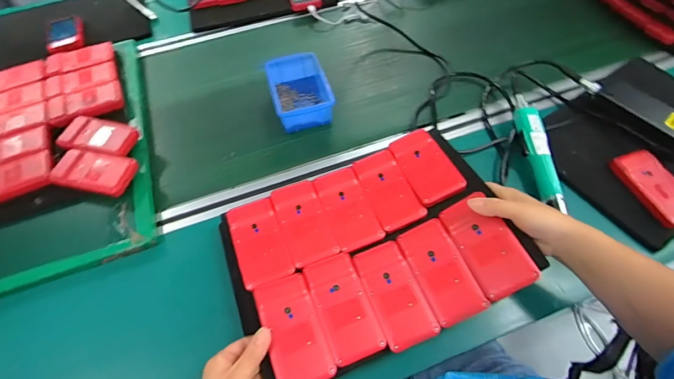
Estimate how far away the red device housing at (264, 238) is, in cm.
45.2
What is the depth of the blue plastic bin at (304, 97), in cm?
65.3
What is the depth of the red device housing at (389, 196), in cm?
48.5
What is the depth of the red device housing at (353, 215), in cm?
47.7
